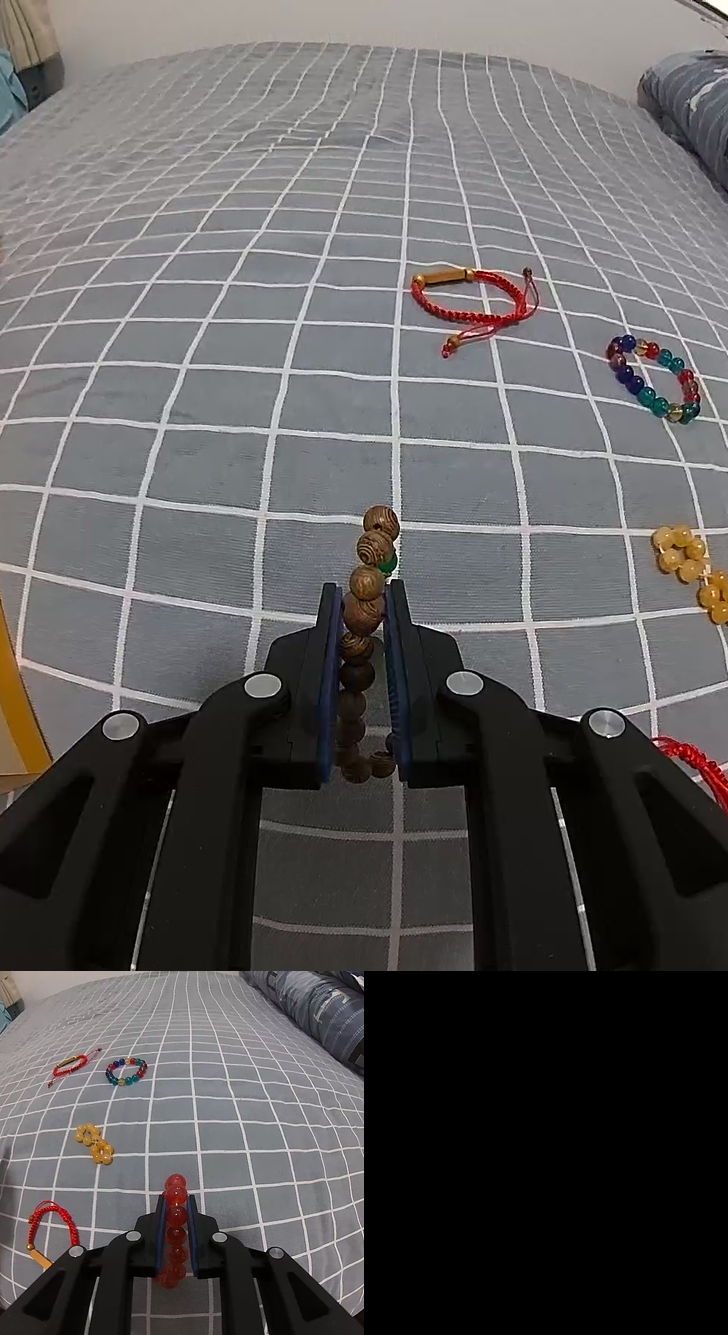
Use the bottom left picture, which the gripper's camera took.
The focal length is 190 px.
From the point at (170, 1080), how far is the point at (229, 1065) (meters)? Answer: 0.095 m
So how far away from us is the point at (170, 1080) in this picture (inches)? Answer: 8.9 in
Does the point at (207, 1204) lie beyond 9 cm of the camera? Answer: Yep
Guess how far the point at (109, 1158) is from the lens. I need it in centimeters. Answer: 16.7 cm
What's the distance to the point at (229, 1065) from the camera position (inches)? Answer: 9.7 in
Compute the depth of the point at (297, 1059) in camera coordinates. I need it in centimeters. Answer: 27.6 cm
